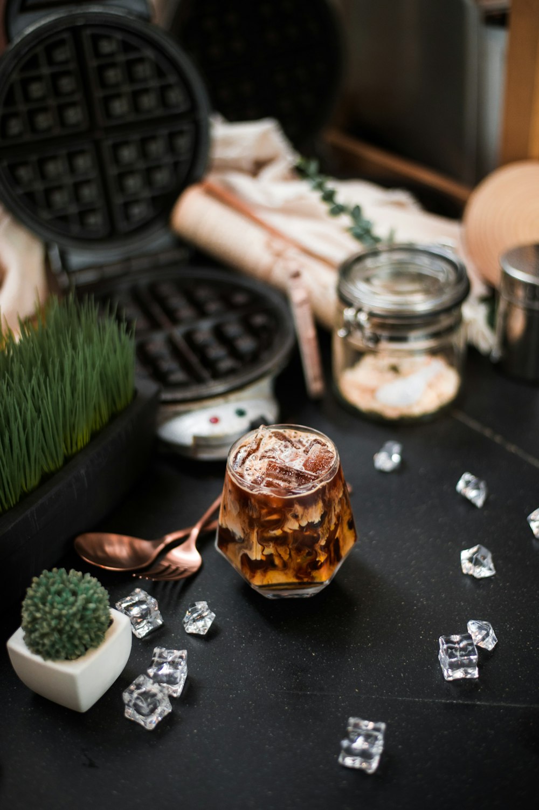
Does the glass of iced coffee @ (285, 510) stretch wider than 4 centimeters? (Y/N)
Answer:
Y
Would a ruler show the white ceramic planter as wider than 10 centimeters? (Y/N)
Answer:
N
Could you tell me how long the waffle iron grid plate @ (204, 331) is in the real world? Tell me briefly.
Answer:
Looks like 16.3 centimeters.
